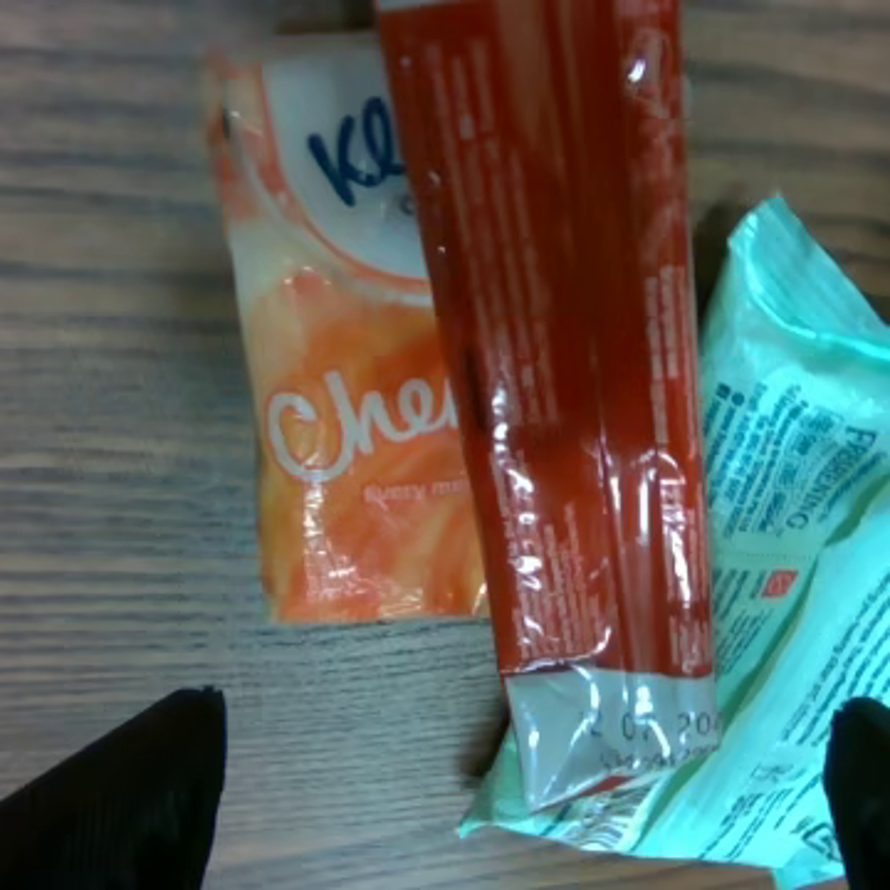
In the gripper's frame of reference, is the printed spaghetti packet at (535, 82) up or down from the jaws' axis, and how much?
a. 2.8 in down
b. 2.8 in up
b
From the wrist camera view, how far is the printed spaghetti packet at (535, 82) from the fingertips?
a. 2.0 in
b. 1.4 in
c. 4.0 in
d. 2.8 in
d
